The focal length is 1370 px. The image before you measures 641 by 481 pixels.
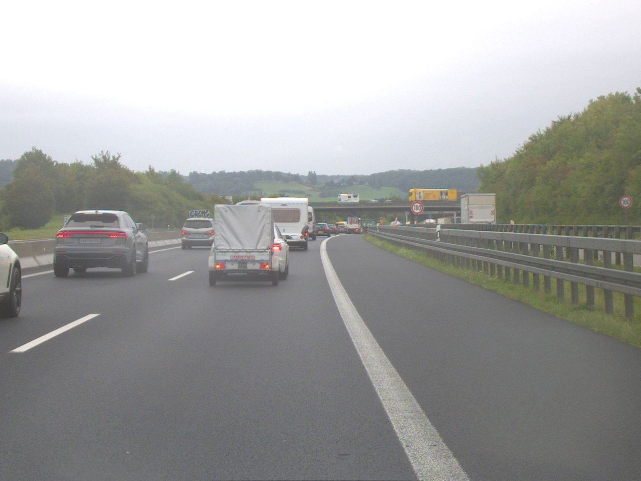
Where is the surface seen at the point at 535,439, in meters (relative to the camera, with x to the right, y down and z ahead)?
(1.48, 1.36, 9.47)

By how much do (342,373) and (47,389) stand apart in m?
3.04

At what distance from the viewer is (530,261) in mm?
28631

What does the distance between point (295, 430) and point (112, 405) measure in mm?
2018

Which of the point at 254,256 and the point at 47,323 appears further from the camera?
the point at 254,256

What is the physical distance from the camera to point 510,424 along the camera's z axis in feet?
33.2

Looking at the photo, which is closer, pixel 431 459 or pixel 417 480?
pixel 417 480

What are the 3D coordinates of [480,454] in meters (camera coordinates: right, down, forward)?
(1.03, 1.37, 8.89)

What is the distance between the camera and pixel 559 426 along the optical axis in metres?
10.1

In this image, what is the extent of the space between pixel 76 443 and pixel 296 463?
66.3 inches

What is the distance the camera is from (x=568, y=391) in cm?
1225

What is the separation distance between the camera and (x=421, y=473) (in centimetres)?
815

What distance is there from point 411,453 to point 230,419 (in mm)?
2000

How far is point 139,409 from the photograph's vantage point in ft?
35.6

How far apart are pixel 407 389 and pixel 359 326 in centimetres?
691

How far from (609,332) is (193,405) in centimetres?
835

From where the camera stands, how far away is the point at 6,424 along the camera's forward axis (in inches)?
396

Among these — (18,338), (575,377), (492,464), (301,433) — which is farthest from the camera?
(18,338)

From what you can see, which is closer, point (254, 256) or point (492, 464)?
point (492, 464)

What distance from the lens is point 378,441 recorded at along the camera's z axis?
9.39 metres

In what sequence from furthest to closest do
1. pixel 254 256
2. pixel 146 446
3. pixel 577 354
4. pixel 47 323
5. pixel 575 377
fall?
pixel 254 256 > pixel 47 323 > pixel 577 354 > pixel 575 377 > pixel 146 446

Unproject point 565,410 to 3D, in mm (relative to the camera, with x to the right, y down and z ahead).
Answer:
(1955, 1350, 10993)

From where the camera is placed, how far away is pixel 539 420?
10.2m
